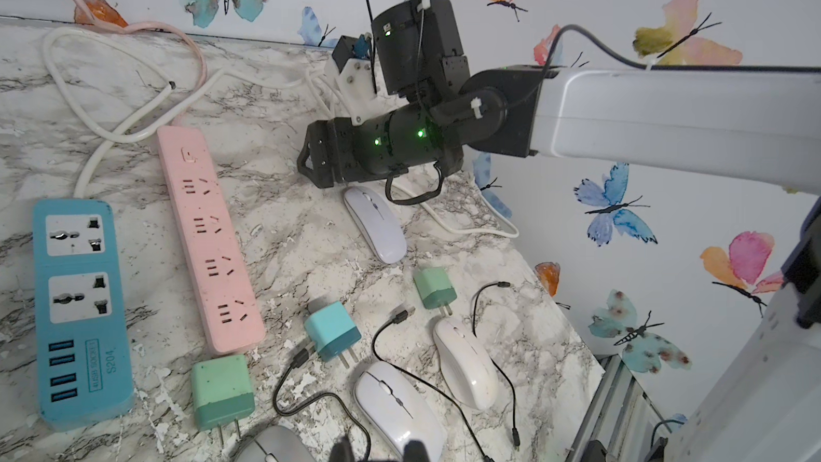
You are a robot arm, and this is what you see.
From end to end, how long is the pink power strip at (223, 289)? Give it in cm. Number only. 22.9
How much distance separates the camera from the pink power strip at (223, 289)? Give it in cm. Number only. 30.9
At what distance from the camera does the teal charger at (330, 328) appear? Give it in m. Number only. 0.344
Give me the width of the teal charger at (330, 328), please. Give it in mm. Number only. 43
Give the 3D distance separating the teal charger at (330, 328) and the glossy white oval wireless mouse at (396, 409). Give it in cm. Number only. 9.8
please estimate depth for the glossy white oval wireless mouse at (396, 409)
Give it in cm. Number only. 34.2
